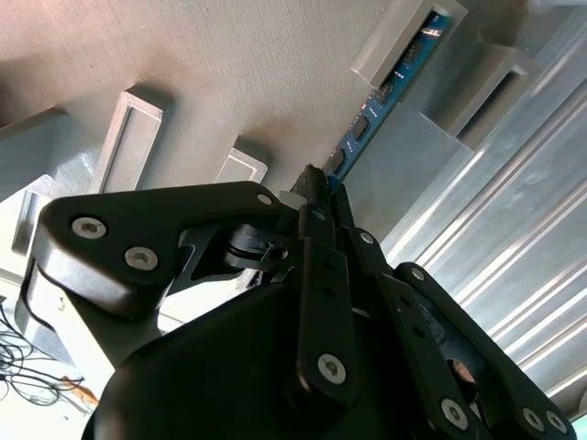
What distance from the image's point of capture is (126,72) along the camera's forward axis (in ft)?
0.481

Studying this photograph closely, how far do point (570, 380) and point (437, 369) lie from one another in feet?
0.845

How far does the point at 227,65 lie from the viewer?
14.5 centimetres

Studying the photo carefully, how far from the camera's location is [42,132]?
0.484 ft

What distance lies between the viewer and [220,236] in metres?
0.110

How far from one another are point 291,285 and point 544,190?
0.519 feet

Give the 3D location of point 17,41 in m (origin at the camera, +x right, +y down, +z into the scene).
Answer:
(-0.108, -0.069, 0.141)

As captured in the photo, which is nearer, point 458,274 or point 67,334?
point 67,334

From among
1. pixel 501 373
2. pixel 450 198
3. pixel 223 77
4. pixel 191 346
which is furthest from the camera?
pixel 450 198

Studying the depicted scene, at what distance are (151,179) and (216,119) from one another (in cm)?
4.4

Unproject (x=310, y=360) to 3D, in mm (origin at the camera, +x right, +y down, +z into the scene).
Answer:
(3, 26, 65)

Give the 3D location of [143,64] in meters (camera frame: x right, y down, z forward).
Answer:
(-0.060, -0.061, 0.145)

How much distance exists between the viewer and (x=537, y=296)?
0.713 ft

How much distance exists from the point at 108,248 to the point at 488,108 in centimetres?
13.4

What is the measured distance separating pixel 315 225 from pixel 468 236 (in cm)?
11.7

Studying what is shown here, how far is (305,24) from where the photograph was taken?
138mm

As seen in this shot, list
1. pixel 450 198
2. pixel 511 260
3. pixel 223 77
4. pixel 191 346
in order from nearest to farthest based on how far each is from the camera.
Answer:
pixel 191 346 < pixel 223 77 < pixel 450 198 < pixel 511 260

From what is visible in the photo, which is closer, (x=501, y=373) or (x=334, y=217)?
(x=501, y=373)

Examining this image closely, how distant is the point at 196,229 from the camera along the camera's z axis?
97 mm

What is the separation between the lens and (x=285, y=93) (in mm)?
151

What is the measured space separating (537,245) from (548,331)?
74 millimetres

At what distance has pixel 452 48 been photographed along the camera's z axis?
0.142 meters

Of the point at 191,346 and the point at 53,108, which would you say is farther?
the point at 53,108
